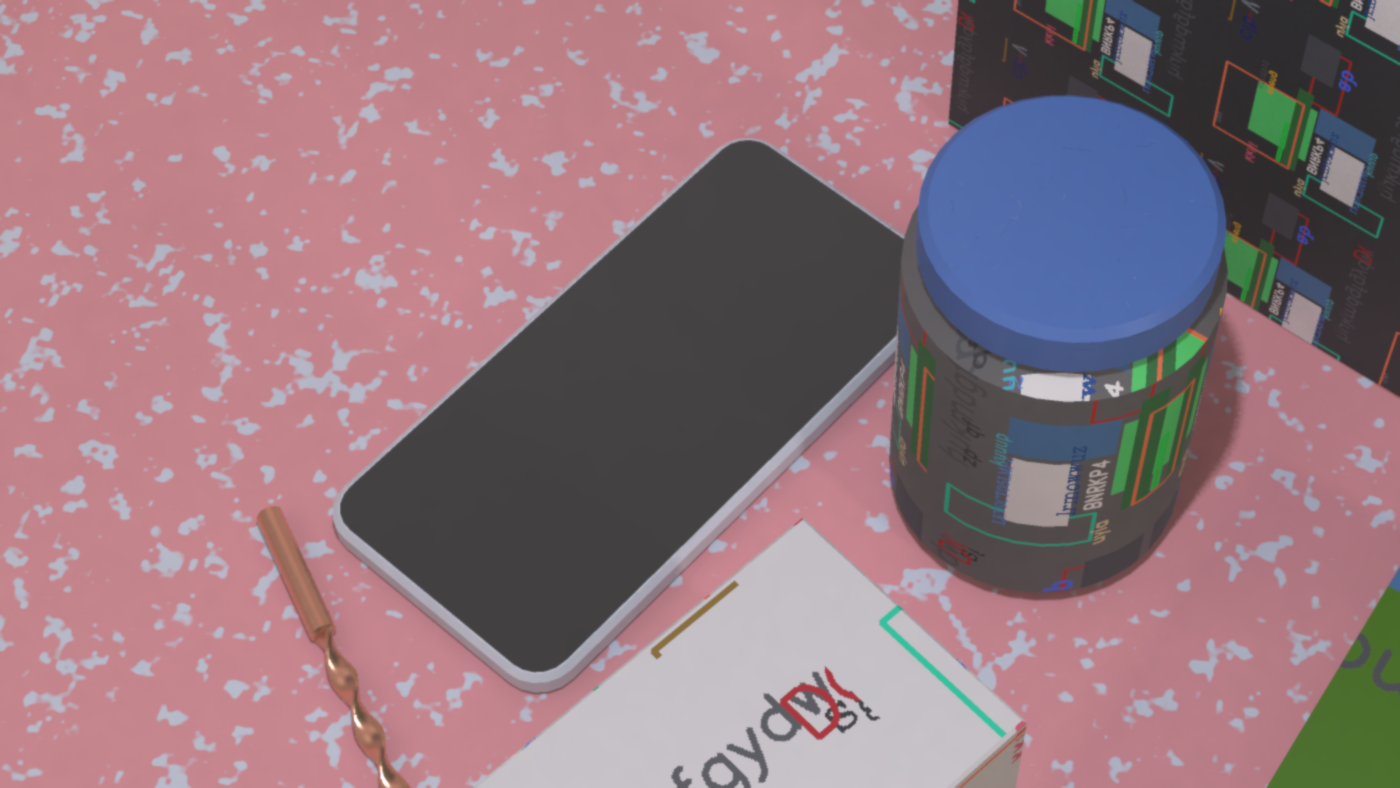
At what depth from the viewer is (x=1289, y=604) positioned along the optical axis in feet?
2.09

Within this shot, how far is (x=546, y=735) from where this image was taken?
54.3 centimetres

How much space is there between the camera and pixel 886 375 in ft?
2.22

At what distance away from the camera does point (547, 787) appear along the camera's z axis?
0.54 meters

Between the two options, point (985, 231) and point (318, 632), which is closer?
point (985, 231)

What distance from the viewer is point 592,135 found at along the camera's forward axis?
2.360 feet

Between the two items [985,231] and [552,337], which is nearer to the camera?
[985,231]

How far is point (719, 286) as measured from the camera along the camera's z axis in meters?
0.68

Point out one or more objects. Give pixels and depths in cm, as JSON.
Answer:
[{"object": "phone", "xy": [633, 415], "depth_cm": 66.2}]

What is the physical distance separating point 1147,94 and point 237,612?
9.93 inches

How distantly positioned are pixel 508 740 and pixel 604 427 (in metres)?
0.08

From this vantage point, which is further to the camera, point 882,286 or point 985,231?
point 882,286

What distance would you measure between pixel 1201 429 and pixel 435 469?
189mm

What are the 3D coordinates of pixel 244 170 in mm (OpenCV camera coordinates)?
(-121, -60, 716)

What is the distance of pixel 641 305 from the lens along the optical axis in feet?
2.23

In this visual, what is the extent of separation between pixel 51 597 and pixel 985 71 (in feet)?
0.88

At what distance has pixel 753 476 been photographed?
2.138ft

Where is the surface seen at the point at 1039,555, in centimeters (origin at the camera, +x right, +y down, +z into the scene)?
(7.8, 3.7, 61.9)
